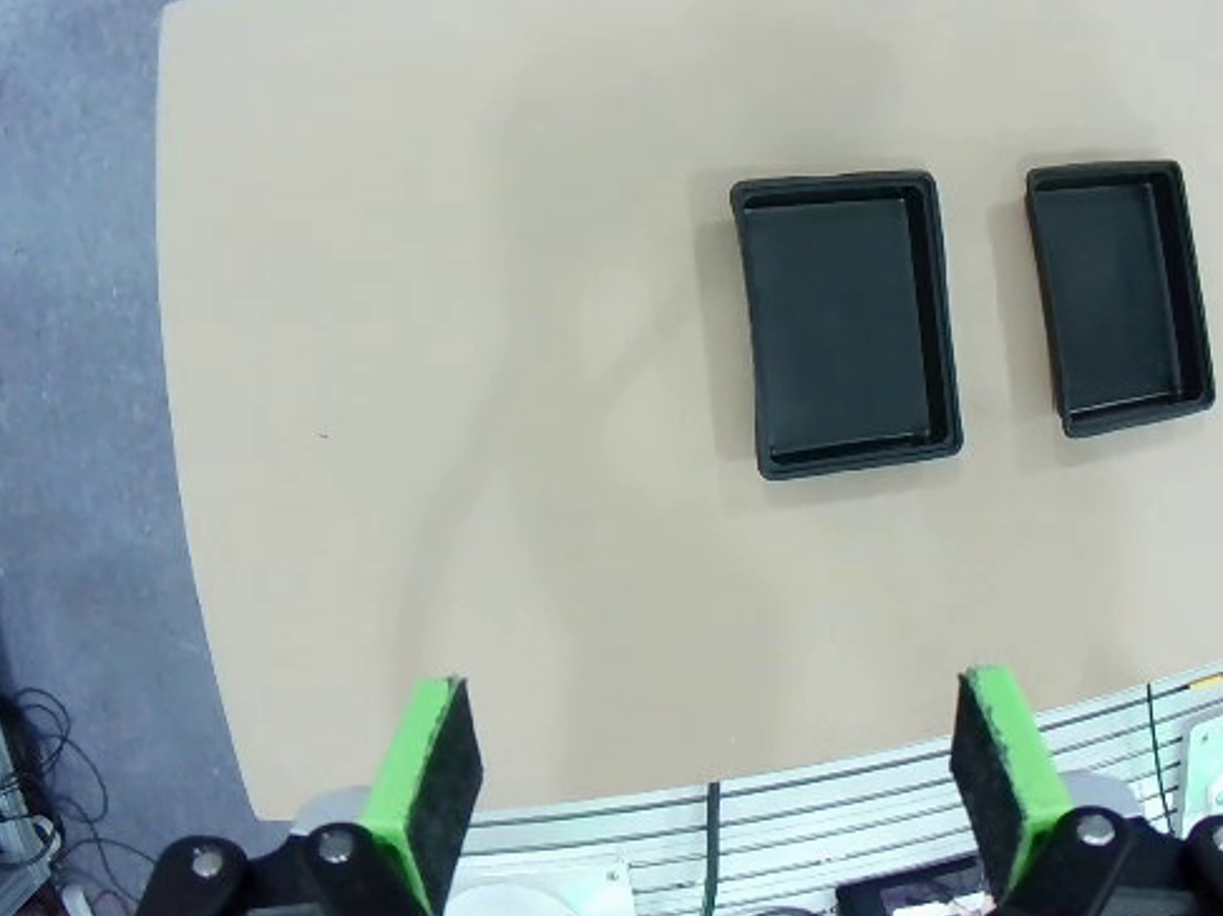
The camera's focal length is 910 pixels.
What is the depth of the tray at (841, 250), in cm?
58.9
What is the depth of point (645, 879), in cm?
74.6
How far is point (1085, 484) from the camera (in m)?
0.636
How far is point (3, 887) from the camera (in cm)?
110.9
